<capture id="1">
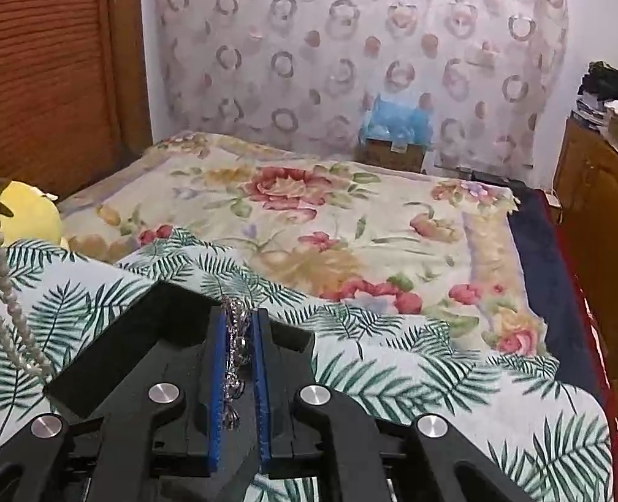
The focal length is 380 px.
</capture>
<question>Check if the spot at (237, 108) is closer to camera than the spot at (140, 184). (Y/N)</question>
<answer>N.</answer>
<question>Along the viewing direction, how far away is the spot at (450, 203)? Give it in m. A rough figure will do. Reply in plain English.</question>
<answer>Roughly 1.16 m from the viewpoint.</answer>
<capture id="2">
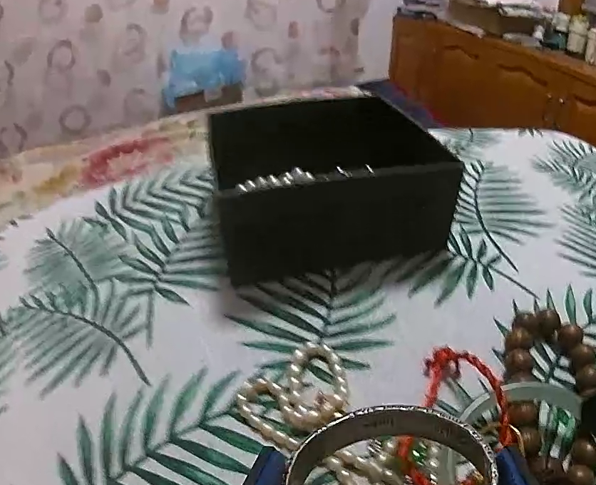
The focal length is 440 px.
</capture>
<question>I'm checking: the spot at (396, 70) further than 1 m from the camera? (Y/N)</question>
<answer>Y.</answer>
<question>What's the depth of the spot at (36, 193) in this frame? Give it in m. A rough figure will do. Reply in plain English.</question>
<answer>It's 1.03 m away.</answer>
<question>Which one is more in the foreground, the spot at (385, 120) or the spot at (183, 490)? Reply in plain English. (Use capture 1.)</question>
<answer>The spot at (183, 490) is in front.</answer>
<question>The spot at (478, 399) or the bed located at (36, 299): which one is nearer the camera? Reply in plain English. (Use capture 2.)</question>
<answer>That would be the spot at (478, 399).</answer>
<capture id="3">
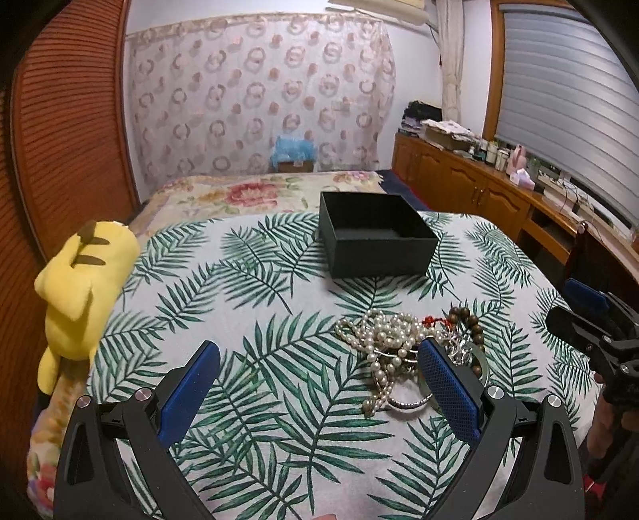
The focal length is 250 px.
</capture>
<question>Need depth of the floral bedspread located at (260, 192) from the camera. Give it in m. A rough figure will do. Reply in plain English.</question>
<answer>Around 1.18 m.</answer>
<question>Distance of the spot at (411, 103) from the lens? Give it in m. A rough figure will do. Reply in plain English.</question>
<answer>The camera is 1.76 m from the spot at (411, 103).</answer>
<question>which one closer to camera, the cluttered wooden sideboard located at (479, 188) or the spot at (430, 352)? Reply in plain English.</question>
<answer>The spot at (430, 352).</answer>
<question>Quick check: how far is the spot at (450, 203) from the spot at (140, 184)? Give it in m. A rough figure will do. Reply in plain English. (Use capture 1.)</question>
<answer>About 0.98 m, straight-line.</answer>
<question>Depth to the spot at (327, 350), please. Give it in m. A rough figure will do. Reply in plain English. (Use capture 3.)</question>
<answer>Somewhere near 0.22 m.</answer>
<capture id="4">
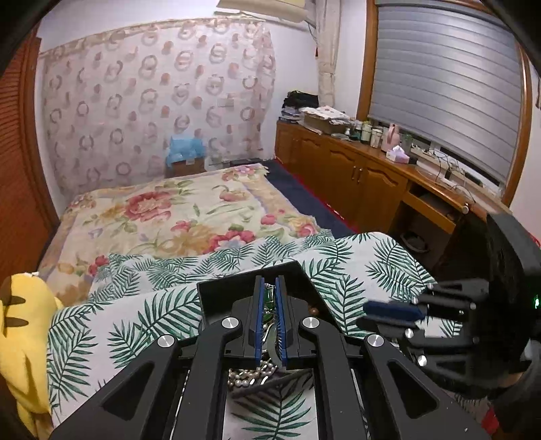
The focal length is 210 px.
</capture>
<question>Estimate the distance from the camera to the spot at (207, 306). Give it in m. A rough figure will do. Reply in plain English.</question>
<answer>Approximately 0.23 m.</answer>
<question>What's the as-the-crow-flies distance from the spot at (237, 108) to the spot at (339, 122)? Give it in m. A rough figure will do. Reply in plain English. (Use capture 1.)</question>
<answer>About 0.60 m, straight-line.</answer>
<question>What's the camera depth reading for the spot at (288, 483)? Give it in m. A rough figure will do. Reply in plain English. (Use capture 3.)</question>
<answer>Its depth is about 0.12 m.</answer>
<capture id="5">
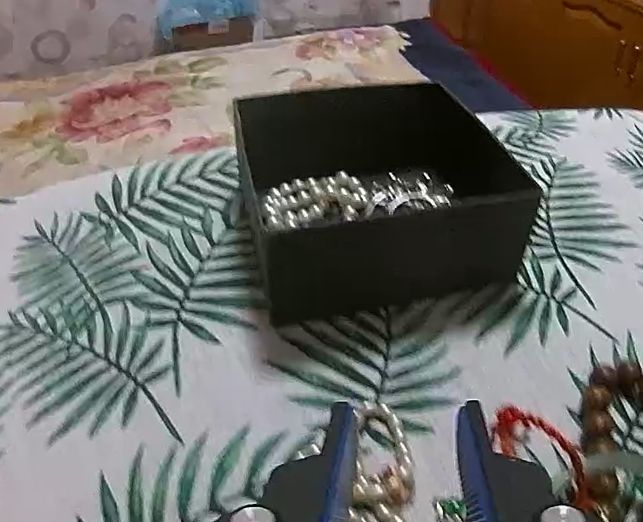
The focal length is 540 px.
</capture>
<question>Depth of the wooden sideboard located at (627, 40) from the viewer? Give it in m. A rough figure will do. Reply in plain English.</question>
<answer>1.26 m from the camera.</answer>
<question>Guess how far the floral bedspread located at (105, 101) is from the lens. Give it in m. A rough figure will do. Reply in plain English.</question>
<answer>Maybe 1.13 m.</answer>
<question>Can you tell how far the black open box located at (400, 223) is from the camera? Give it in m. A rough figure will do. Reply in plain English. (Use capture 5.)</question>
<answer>It's about 0.22 m away.</answer>
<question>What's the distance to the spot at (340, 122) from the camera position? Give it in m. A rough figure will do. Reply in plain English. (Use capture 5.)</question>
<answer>0.31 m.</answer>
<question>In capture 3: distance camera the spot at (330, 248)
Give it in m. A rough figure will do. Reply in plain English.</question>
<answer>Its depth is about 0.28 m.</answer>
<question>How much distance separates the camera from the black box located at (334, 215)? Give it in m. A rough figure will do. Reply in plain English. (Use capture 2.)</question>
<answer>Around 0.22 m.</answer>
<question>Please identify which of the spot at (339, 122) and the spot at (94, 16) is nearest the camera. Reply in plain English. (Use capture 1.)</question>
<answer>Closer: the spot at (94, 16)</answer>
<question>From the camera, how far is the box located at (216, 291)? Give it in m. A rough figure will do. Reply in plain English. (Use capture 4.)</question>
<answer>Roughly 0.23 m from the viewpoint.</answer>
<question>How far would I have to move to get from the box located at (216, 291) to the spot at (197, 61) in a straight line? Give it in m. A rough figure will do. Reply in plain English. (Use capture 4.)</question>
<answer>About 2.00 m apart.</answer>
